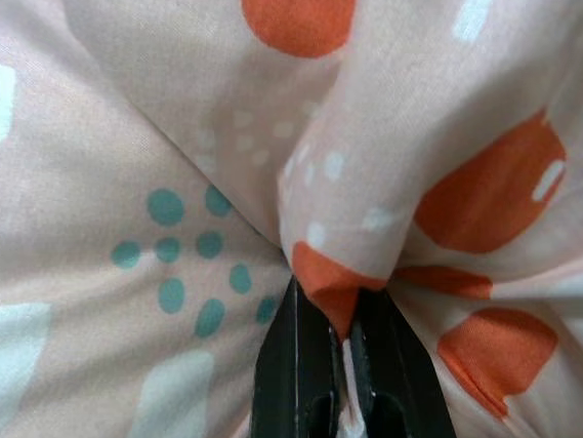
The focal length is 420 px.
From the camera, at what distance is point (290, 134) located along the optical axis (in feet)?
0.243

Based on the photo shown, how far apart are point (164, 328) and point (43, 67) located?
5.3 cm

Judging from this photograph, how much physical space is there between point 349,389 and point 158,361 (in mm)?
35

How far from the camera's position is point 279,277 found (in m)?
0.091

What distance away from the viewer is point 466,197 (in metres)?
0.069

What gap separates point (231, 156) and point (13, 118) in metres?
0.039

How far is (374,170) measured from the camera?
0.059 m

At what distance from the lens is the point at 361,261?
0.069 meters

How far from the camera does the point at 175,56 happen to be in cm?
6.7

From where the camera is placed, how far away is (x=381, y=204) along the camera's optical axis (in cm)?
6.1

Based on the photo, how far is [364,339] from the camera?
0.232 ft

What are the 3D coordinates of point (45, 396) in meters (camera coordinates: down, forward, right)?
(0.030, 0.069, -0.041)

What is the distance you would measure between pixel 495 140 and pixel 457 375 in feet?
0.178

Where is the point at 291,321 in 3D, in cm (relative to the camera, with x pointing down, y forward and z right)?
(1.8, 7.2, 0.0)

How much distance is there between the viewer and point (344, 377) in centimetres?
7.2

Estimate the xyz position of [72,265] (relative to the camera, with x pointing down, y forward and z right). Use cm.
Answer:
(0.8, 7.5, -4.0)

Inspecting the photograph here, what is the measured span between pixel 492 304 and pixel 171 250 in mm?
68
